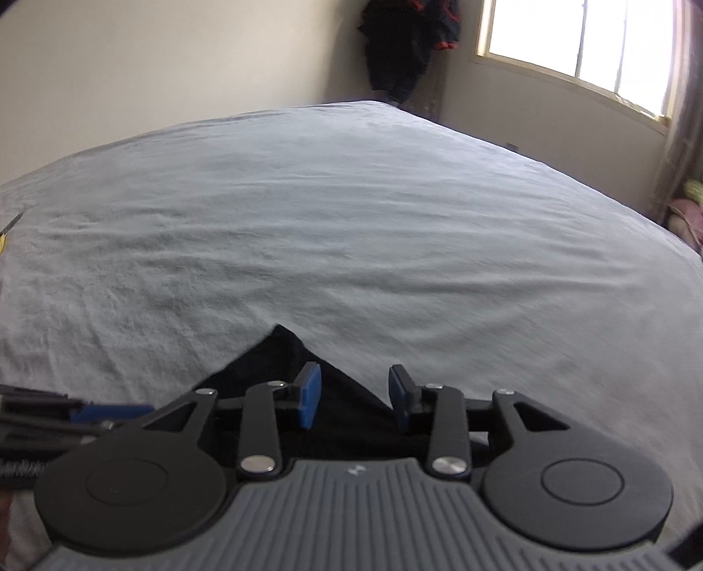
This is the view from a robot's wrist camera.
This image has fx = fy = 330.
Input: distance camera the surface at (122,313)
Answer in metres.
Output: 0.232 metres
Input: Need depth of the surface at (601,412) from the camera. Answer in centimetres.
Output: 20.0 centimetres
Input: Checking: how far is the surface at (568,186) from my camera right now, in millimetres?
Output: 778 millimetres
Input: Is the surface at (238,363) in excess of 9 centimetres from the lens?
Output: yes
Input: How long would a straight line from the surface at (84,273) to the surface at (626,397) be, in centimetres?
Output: 55.6 centimetres
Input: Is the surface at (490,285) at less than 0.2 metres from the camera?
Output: no
